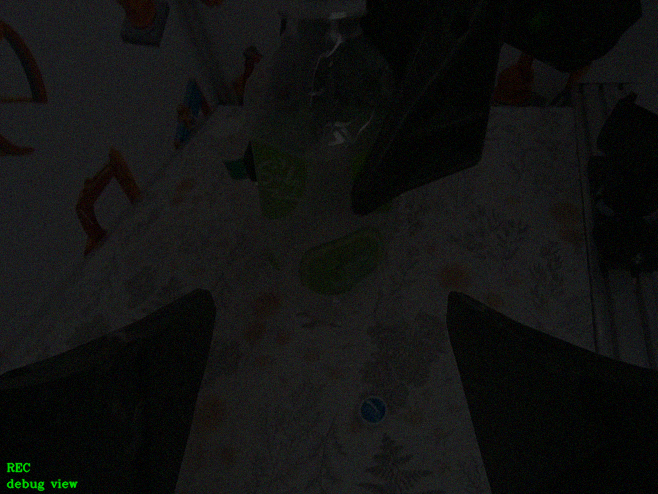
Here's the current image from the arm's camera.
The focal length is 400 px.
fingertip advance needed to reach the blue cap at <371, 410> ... 52 mm
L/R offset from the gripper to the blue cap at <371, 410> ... Right by 44 mm
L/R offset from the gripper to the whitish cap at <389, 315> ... Right by 70 mm
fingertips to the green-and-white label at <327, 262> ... 39 mm
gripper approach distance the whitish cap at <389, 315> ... 160 mm
